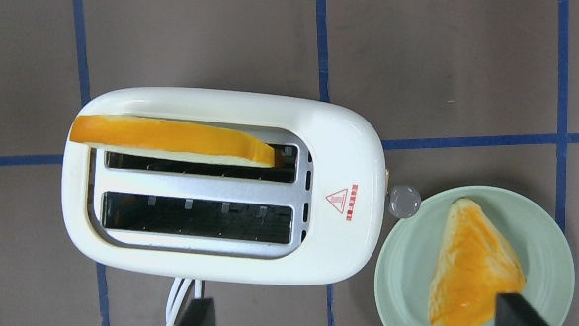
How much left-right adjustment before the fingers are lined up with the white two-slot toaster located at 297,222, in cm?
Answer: 2.6 cm to the left
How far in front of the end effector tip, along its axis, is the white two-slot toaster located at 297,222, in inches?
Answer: Approximately 5.8 in
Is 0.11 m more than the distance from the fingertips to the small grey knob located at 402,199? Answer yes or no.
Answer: No
